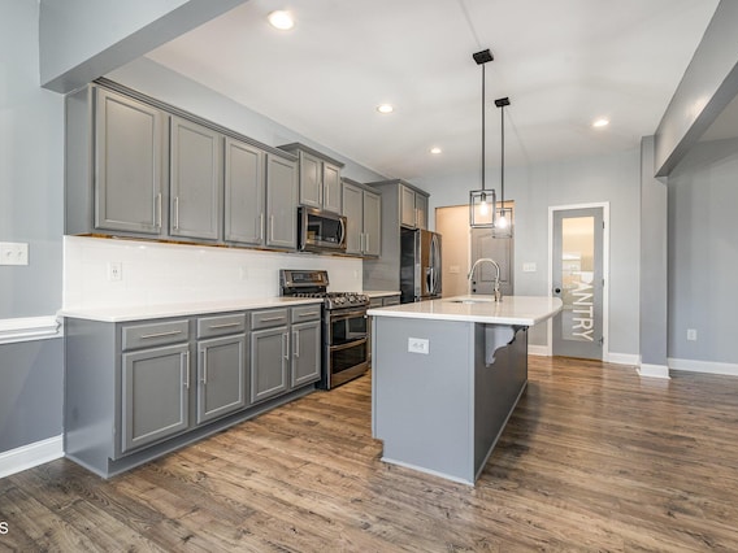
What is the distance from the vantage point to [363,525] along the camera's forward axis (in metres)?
1.70

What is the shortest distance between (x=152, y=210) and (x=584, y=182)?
4901 millimetres

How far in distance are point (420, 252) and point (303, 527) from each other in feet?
12.8

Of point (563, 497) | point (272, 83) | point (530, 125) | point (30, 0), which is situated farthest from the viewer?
point (530, 125)

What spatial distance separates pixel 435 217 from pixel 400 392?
167 inches

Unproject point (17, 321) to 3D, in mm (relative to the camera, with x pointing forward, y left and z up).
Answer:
(2206, 1936, -247)

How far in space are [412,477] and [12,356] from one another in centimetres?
230

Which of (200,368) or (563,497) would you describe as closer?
(563,497)

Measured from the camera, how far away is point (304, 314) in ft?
11.2

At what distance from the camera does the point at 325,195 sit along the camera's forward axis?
4096mm

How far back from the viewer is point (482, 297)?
3654 millimetres

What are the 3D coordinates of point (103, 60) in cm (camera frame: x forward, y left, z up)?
(202, 135, 110)

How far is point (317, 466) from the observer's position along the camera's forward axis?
222cm

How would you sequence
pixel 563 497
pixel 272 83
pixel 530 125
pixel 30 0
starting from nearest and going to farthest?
1. pixel 563 497
2. pixel 30 0
3. pixel 272 83
4. pixel 530 125

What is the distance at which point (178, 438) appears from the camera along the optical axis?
8.21ft

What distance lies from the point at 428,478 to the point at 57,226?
2.61 metres

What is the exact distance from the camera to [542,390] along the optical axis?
3.67 m

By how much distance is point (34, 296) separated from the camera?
7.51 feet

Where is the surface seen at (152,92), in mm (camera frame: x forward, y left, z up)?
(2845, 1554, 1326)

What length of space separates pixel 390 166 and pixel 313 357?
125 inches

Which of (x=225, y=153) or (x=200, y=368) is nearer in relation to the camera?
(x=200, y=368)

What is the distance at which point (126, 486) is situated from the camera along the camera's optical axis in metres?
2.06
